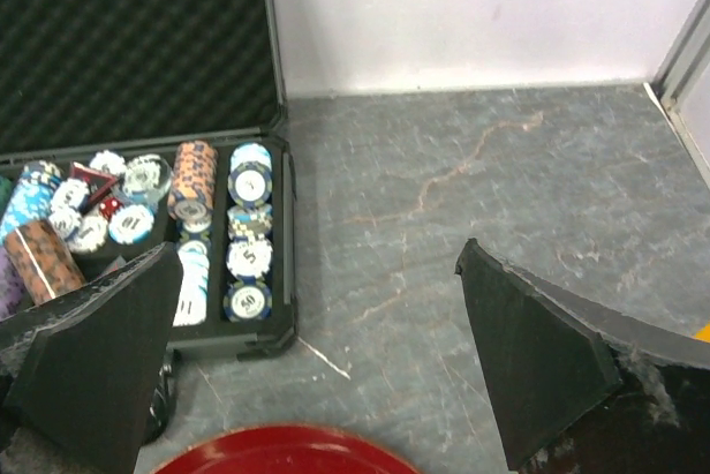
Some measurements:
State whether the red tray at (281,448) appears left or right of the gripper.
Pretty sure it's left.
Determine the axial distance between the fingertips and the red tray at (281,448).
6 millimeters ahead.
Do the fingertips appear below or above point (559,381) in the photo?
In the photo, the fingertips are above point (559,381).
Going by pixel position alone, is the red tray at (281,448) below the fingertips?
Yes.
